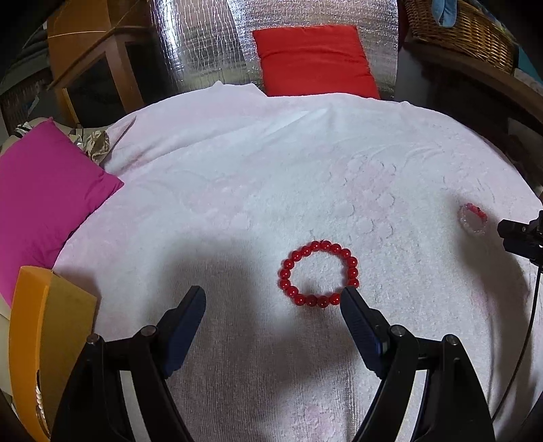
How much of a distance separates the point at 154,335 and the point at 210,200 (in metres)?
0.18

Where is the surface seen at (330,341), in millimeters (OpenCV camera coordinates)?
(40, 74, 125)

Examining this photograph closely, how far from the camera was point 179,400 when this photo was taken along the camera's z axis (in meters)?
0.10

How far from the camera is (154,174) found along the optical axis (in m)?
0.32

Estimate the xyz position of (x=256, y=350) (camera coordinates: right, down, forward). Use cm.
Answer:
(-1.0, 8.1, 12.9)

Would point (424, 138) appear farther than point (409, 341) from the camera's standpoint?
Yes

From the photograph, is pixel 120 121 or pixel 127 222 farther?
pixel 120 121

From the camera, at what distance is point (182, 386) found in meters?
0.11

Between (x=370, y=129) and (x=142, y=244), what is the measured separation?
389 millimetres

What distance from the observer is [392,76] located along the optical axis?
0.61m

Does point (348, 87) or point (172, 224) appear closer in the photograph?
point (172, 224)

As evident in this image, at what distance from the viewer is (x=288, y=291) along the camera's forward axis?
0.506ft

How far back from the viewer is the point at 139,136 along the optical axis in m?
0.38

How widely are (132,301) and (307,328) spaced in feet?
0.52

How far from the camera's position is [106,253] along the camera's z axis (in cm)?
20.4

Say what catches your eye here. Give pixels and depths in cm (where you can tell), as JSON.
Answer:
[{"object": "white towel", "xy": [237, 177], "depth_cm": 25.2}, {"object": "red cushion", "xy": [315, 59], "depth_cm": 50.3}, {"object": "red bead bracelet", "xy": [319, 273]}, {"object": "silver foil mat", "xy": [200, 44]}, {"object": "orange box", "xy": [44, 340]}, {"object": "magenta cushion", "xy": [44, 201]}]

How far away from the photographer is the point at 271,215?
20.3cm

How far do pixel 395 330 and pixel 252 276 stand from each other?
0.391 feet
